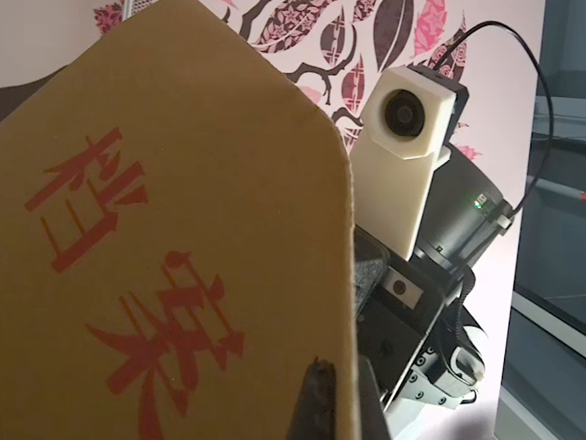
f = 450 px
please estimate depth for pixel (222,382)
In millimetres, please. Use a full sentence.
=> Pixel (222,382) lies at roughly 113 mm from the camera.
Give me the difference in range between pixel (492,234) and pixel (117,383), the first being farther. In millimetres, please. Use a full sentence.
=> The front-to-back separation from pixel (117,383) back to pixel (492,234) is 134 mm.
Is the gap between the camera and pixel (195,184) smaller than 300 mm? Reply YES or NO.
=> YES
